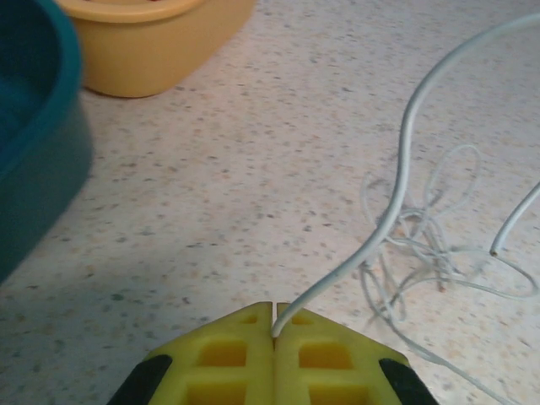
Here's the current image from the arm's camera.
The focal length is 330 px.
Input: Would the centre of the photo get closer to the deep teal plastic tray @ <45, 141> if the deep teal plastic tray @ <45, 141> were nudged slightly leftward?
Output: no
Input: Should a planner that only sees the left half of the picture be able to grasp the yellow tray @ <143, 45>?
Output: yes
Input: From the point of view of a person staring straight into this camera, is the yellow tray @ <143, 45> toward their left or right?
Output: right
